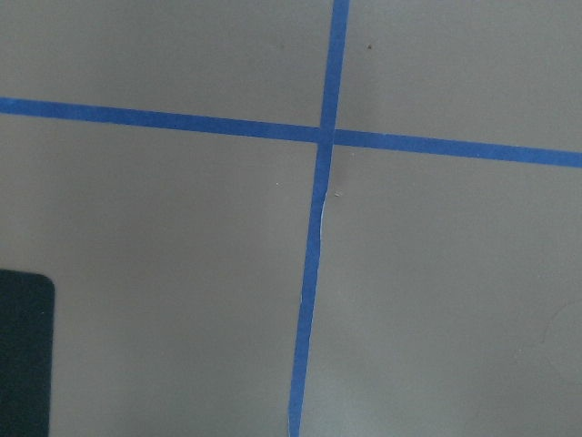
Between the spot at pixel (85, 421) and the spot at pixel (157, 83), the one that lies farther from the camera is the spot at pixel (85, 421).
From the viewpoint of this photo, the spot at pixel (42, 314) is 29.0 centimeters away.
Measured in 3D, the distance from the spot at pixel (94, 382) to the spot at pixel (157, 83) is 21.5 centimeters.
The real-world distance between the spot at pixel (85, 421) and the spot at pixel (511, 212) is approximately 33.9 centimeters.
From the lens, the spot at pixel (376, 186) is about 28.0 centimeters away.
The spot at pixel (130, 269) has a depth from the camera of 28.6 centimeters.
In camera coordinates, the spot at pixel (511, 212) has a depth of 28.6 centimeters.
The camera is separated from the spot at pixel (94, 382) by 30.1 centimeters.
